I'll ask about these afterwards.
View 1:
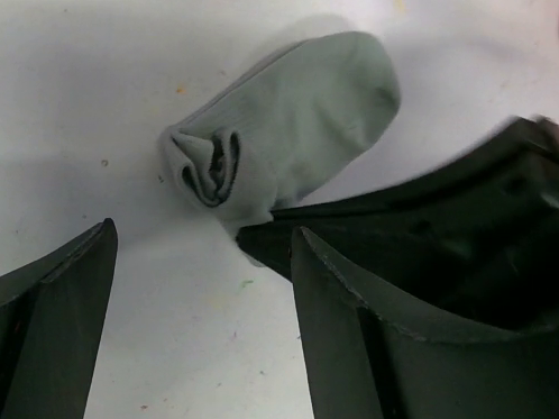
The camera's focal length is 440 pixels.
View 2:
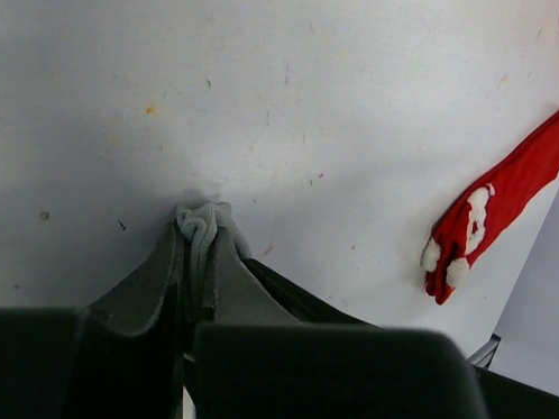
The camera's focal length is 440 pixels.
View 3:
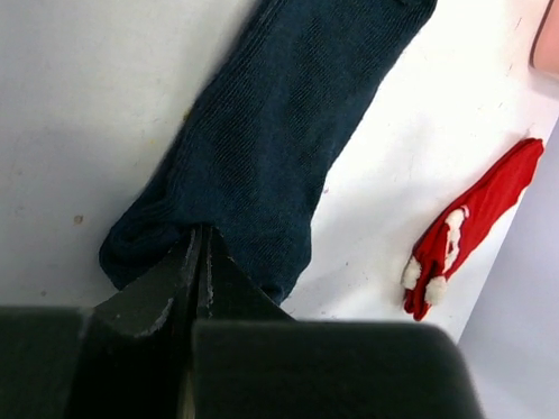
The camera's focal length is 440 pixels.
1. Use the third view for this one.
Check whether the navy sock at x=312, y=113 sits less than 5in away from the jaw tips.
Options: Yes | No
Yes
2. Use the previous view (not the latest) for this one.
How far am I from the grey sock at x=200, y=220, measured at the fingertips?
0.3in
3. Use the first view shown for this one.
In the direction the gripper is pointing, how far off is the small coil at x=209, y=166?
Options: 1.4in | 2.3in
1.4in
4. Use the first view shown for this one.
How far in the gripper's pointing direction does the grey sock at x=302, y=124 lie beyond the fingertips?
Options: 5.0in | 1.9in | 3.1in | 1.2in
3.1in
